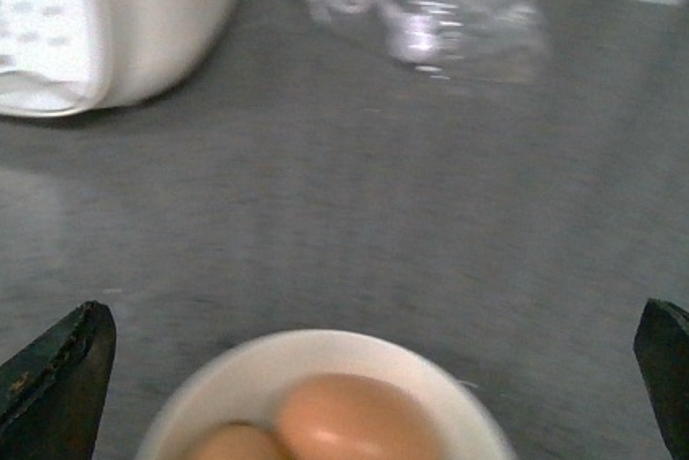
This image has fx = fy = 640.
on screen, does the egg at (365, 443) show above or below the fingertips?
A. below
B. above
A
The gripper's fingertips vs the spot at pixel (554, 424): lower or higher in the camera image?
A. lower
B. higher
B
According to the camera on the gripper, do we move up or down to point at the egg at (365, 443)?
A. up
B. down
B
